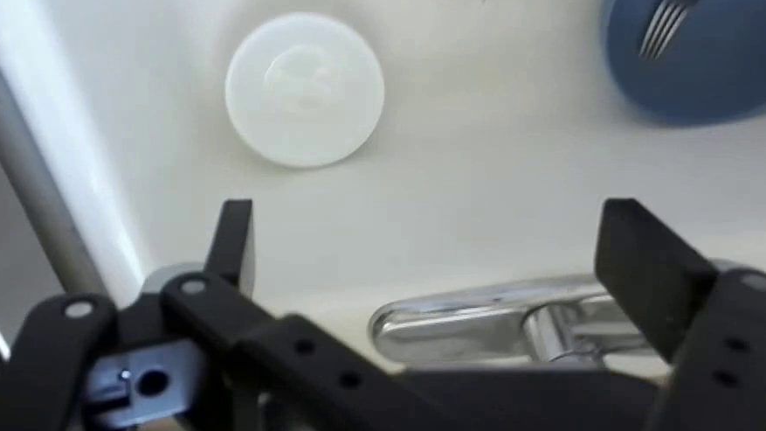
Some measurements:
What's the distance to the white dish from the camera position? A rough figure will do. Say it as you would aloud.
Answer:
fifty-seven centimetres
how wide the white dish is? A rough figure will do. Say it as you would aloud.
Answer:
fourteen centimetres
